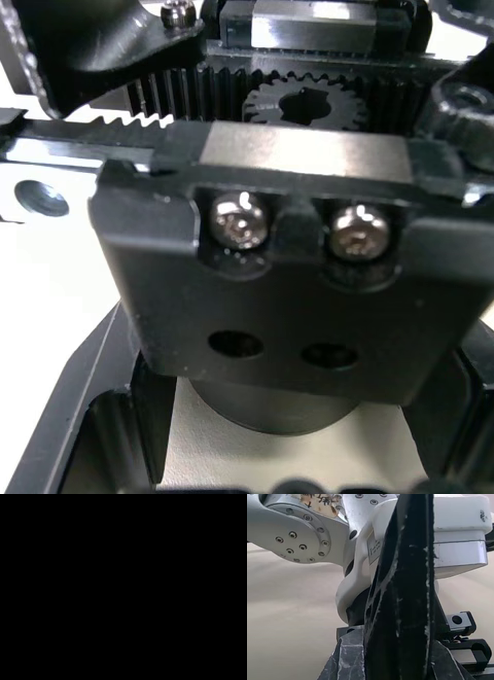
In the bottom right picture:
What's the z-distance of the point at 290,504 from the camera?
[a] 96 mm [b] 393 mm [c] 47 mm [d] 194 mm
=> d
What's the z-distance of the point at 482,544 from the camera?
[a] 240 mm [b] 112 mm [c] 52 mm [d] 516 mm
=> b
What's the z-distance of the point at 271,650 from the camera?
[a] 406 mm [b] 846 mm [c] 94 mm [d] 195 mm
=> d
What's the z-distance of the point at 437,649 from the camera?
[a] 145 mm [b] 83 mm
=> b
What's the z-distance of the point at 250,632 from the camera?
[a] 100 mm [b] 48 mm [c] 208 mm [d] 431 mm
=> c
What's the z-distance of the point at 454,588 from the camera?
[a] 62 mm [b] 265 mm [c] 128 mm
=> b
